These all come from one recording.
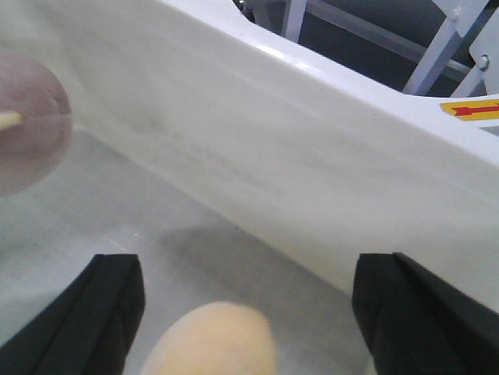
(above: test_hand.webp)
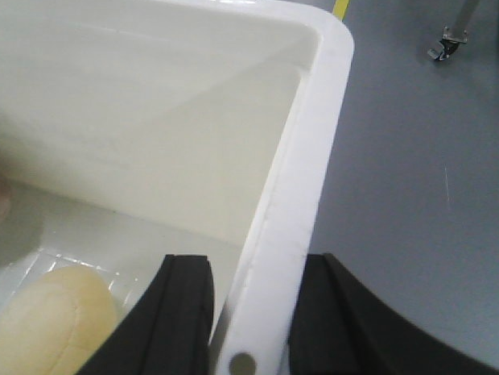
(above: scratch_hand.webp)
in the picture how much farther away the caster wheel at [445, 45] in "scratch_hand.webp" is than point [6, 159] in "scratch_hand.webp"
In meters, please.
1.366 m
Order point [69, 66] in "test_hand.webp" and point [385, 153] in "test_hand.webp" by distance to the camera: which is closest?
Point [385, 153] in "test_hand.webp"
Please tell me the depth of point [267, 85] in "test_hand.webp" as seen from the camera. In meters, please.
0.193 m
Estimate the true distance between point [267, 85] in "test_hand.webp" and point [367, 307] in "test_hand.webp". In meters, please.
0.121 m
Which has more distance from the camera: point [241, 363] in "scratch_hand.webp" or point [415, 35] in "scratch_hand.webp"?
Point [415, 35] in "scratch_hand.webp"
